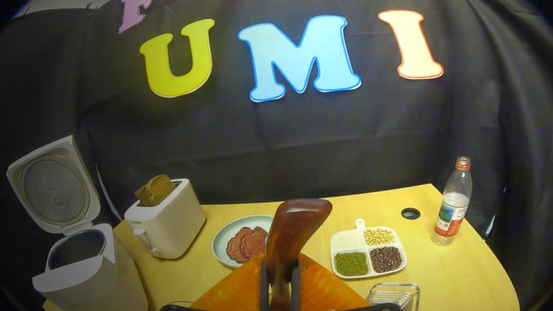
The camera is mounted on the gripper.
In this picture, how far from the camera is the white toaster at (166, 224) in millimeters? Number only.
455
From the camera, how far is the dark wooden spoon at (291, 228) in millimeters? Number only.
97
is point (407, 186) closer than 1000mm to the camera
yes
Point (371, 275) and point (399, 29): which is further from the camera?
point (399, 29)
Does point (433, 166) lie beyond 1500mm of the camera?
no
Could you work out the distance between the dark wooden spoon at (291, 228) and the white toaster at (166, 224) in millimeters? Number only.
476
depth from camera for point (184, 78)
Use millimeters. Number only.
668
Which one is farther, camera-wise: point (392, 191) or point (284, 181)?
point (284, 181)
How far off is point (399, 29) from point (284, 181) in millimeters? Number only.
715
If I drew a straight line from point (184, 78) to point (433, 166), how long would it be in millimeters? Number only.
942
